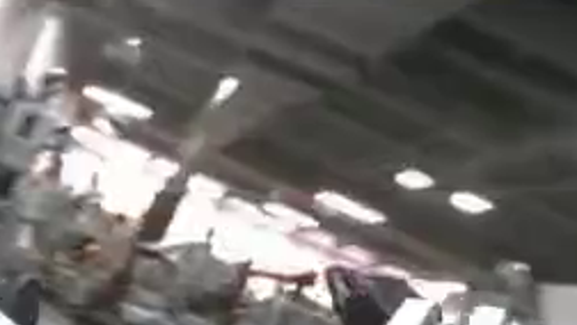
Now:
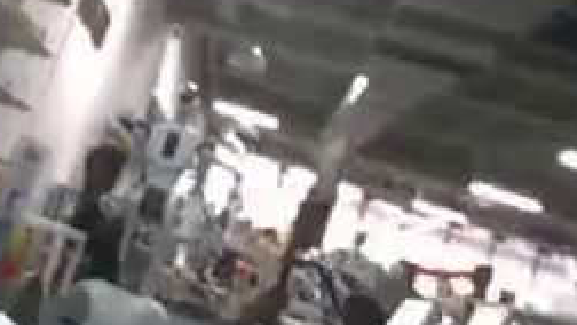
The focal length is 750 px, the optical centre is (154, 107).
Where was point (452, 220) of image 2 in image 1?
[299, 224]
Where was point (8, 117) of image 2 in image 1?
out of view
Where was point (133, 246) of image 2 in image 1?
out of view
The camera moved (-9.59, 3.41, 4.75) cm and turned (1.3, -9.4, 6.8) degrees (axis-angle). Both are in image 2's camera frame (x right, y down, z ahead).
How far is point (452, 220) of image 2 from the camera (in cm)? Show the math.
Match in image 1: (299, 224)
Lens distortion: small
Corrected for the turn = (299, 224) rotated by (-1.3, 9.4, -6.8) degrees = (447, 221)
Shift in x = 447 - 452 = -5 px, too small to triangulate
Depth by eye ≈ 780.0 cm
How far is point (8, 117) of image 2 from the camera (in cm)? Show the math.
Match in image 1: out of view, so can't triangulate
Depth by eye ≈ 439.9 cm
